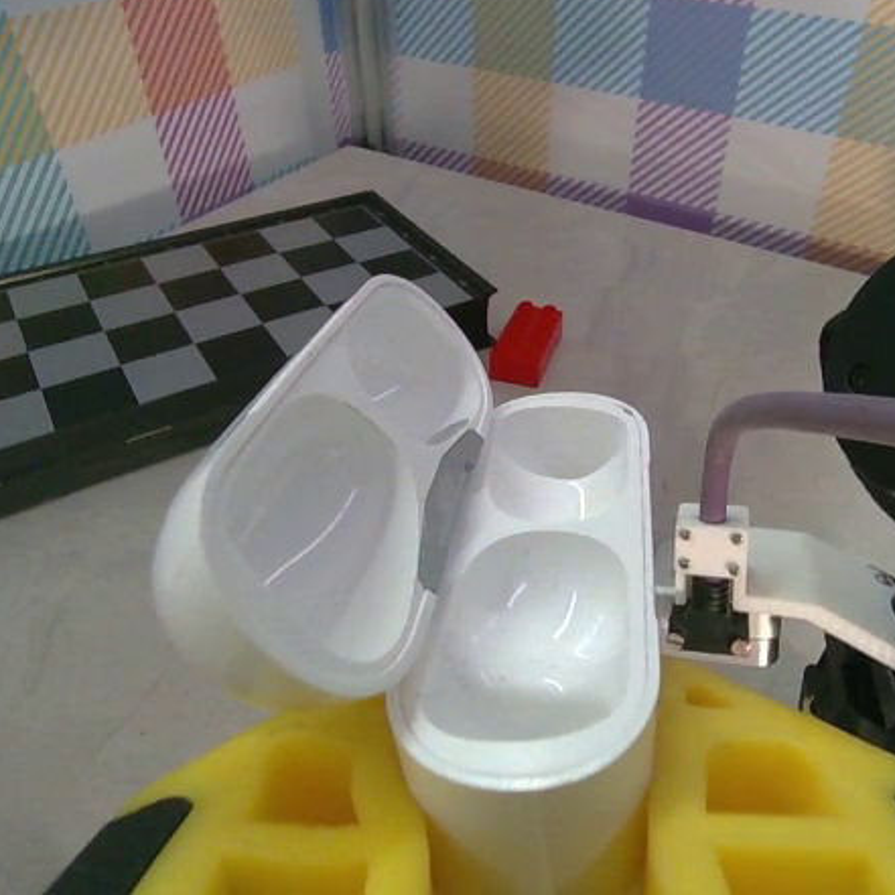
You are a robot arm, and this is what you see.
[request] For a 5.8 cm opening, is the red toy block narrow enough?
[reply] yes
